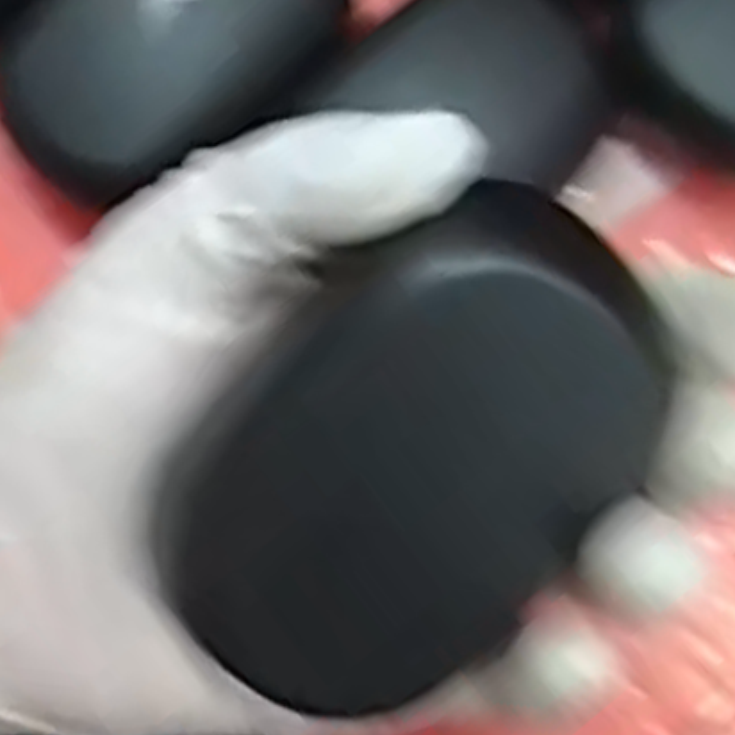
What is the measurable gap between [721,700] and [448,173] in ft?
0.493

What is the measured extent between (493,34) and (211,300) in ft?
0.378

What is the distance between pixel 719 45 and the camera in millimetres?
295

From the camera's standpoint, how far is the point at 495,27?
0.301 m

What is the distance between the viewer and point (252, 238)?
212mm

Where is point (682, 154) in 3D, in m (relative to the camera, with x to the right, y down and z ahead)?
(0.069, -0.047, 0.304)

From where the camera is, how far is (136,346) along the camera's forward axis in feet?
0.714

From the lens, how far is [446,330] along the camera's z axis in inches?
7.79

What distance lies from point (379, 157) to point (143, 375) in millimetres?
52

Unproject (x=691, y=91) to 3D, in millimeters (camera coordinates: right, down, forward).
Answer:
(69, -59, 296)

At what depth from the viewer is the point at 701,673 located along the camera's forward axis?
0.967 feet

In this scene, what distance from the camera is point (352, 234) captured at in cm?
20.3

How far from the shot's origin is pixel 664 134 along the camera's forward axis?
303mm

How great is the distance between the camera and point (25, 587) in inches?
9.00

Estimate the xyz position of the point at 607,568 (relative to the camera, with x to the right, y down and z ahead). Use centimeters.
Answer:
(3.5, 3.0, 20.6)

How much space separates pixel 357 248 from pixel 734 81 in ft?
0.426

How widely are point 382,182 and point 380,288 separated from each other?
1.5cm
